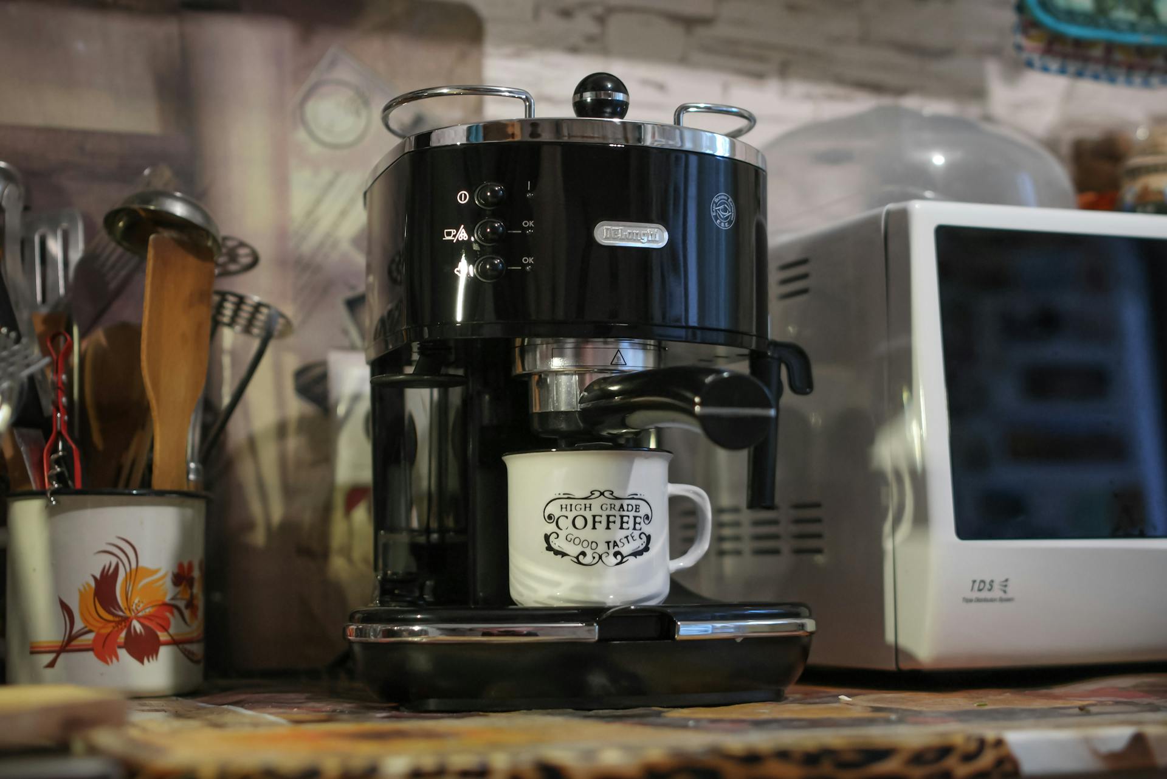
Operator: i need the depth for the chrome trim band located at (575, 134)
Reply in plain English.
Robot: The depth is 0.964 meters.
Operator: From where this photo was taken, how far away is the portafilter handle located at (682, 403)? Reply in plain English.
Robot: Its depth is about 0.858 meters.
Operator: What's the z-distance of the wooden spatula located at (174, 347) from the camera? Reply in plain English.
Robot: About 1.078 meters.
Operator: Which one is more in the foreground, the spot at pixel (326, 188) or the drip tray located at (580, 657)? Reply in plain English.
Robot: The drip tray located at (580, 657) sits closer.
Operator: between the white ceramic mug located at (594, 526) and the spot at pixel (768, 100) which is further from camera
Reply in plain English.
Robot: I'd go with the spot at pixel (768, 100).
Operator: In this picture, how far from the camera is the spot at pixel (123, 129)? Reply in plain English.
Robot: The depth is 1.236 meters.
Operator: The white ceramic mug located at (594, 526) to the drip tray located at (580, 657), how far? Reply in plain English.
Robot: It comes to 0.072 meters.
